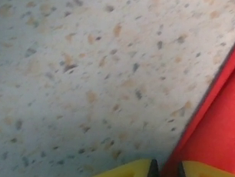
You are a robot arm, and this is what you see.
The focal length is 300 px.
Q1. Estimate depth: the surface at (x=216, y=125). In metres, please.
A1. About 0.091 m.

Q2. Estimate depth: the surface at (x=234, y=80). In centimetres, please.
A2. About 8.9 cm.

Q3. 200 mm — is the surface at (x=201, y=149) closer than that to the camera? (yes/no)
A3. Yes.

